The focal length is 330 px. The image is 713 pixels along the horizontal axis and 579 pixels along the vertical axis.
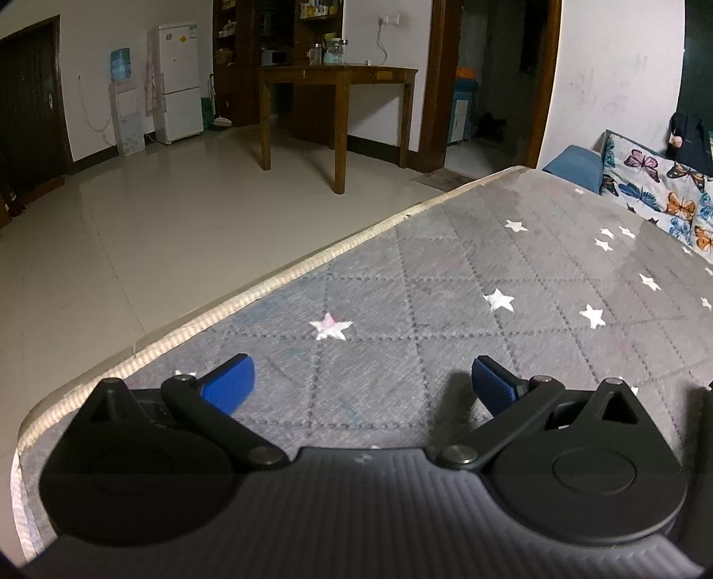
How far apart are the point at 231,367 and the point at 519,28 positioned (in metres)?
4.498

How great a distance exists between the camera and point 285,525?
40 mm

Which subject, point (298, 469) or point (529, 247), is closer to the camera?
point (298, 469)

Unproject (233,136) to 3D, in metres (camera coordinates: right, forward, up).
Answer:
(-1.421, 3.259, 1.568)

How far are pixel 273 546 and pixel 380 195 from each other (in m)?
2.043

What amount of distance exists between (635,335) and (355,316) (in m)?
0.207

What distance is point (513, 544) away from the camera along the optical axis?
3.4 cm

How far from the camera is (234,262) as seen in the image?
1.375 meters

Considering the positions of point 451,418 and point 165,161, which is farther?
point 165,161

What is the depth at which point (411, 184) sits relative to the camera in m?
2.167

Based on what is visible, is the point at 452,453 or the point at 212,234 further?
the point at 212,234

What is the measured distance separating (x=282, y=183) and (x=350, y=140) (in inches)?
36.96

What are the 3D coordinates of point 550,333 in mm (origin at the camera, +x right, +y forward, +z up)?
(119, 184, -36)

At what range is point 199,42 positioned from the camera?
9.843ft

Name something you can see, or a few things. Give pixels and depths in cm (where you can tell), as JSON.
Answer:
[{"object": "butterfly cushion", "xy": [655, 192]}, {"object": "white fridge", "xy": [181, 83], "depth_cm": 284.3}, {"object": "wooden table", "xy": [339, 76], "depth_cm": 154.1}]

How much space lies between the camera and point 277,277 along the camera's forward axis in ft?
0.714

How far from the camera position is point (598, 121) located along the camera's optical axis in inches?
54.93

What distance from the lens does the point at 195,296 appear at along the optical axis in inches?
46.75
